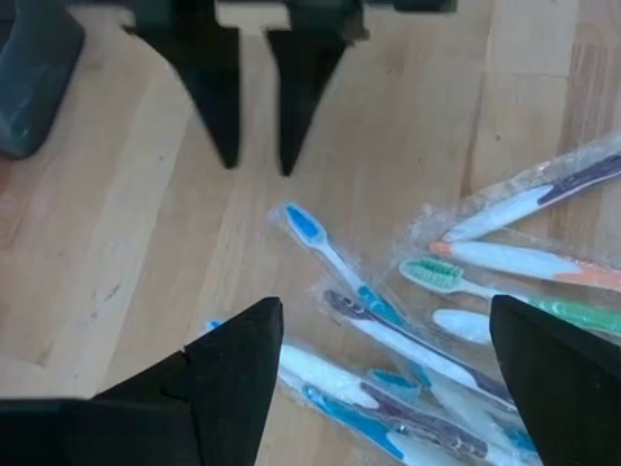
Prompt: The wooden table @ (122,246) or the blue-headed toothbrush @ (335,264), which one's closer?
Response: Closer: the blue-headed toothbrush

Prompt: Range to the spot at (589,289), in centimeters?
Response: It's 18.8 centimeters away.

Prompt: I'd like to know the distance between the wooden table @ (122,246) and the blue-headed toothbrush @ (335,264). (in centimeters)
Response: Approximately 14.7 centimeters.

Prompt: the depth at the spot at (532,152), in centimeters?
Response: The camera is 21.9 centimeters from the spot at (532,152).

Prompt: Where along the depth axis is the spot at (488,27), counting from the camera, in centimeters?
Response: Maybe 24.6 centimeters.

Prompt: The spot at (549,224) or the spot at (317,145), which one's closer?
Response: Going with the spot at (549,224).

